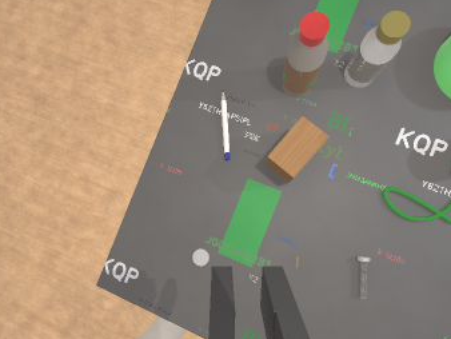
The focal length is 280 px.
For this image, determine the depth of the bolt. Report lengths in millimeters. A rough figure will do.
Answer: 377 millimeters
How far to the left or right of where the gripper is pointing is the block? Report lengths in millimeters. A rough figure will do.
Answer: 84 millimeters to the right
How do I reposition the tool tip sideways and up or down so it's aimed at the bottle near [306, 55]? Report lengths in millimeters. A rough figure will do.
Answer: 88 millimeters to the right, 113 millimeters up
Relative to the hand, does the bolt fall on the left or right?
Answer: right
